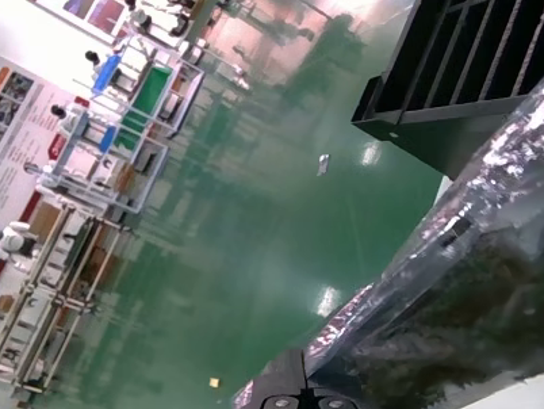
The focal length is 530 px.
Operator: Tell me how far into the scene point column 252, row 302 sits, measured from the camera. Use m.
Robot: About 2.915 meters from the camera.
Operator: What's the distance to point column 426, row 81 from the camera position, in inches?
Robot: Maybe 22.4 inches.
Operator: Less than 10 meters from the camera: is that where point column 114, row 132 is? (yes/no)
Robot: yes
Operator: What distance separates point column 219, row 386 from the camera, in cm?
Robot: About 278.9 centimeters from the camera.
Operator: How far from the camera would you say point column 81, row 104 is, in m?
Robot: 6.623 meters or so.
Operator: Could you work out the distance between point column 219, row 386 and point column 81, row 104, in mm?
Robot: My estimate is 4890 millimeters.
